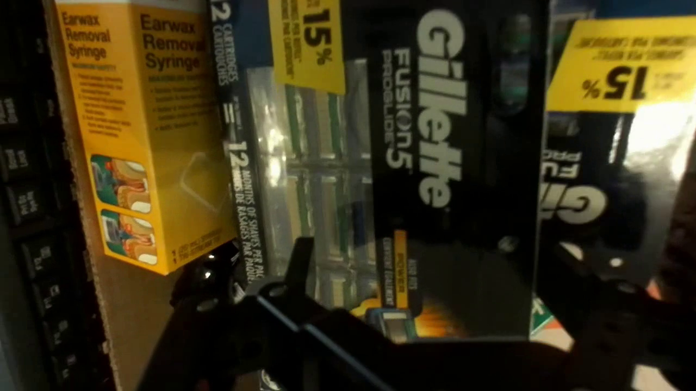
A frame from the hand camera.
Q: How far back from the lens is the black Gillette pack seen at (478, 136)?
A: I'd say 140 mm.
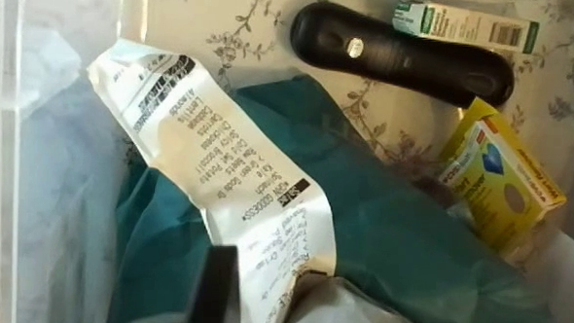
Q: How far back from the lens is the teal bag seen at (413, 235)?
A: I'd say 375 mm.
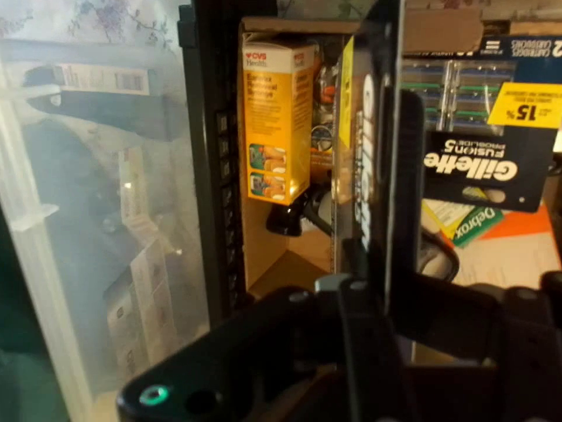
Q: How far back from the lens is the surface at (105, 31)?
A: I'd say 467 mm.
